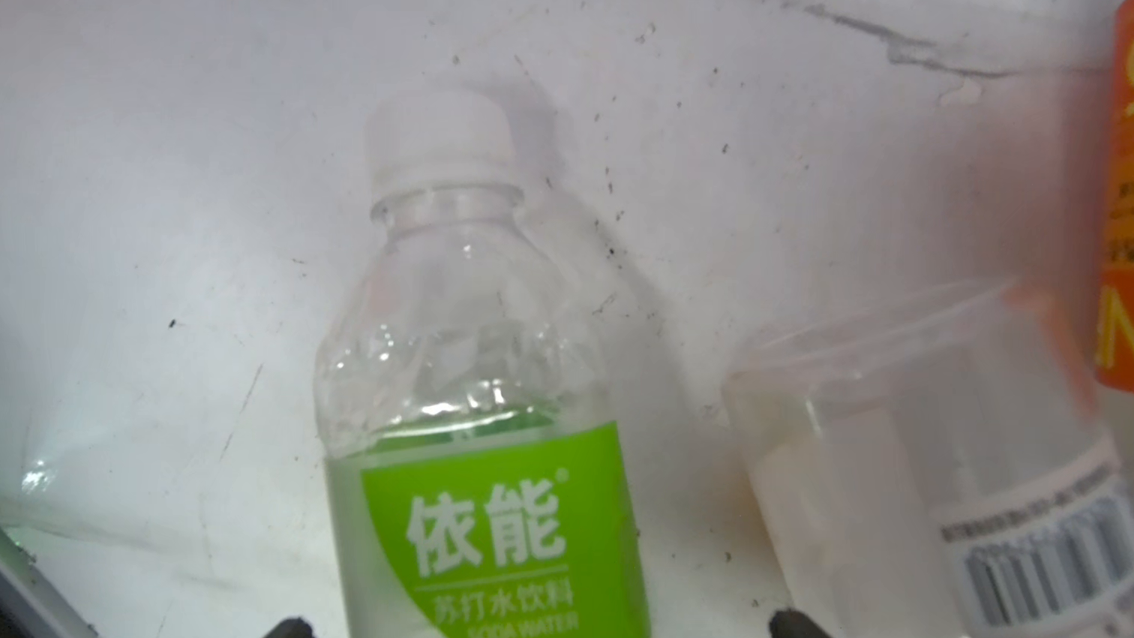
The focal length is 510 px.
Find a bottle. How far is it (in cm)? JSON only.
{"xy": [492, 579], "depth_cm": 8.3}
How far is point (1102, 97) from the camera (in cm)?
12.4
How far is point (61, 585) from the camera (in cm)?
15.0
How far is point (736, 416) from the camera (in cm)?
13.3
